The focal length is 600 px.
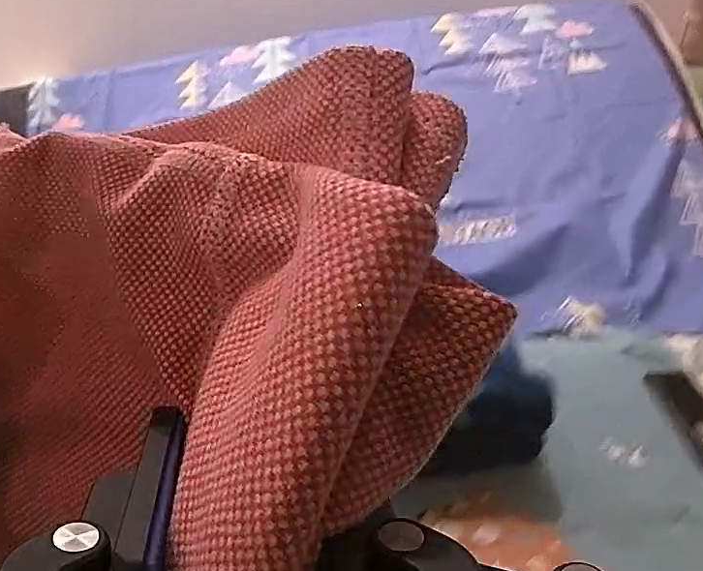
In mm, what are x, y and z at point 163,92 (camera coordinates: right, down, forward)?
(-429, -455, 1295)

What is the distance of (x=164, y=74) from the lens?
1.314 meters

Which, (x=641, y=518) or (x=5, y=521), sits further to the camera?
(x=641, y=518)

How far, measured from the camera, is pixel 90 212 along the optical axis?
117mm

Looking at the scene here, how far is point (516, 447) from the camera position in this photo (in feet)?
1.501

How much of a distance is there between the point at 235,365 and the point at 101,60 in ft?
5.135

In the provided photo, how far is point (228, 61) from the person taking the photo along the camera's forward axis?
1.299 m

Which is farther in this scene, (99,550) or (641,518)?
(641,518)

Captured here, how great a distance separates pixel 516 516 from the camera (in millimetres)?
396

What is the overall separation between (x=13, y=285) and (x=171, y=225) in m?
0.040

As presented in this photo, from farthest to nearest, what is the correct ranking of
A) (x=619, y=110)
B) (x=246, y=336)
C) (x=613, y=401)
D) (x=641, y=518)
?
(x=619, y=110), (x=613, y=401), (x=641, y=518), (x=246, y=336)

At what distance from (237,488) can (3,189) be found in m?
0.092

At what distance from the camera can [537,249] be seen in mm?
900

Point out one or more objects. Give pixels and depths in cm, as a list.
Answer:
- teal cover (672, 521): 39.4 cm

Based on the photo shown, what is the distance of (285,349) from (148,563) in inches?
1.36

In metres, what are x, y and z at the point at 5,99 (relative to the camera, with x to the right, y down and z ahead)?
(-0.880, -0.491, 1.305)

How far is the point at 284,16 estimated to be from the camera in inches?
51.73

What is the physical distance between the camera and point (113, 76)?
1.325 metres
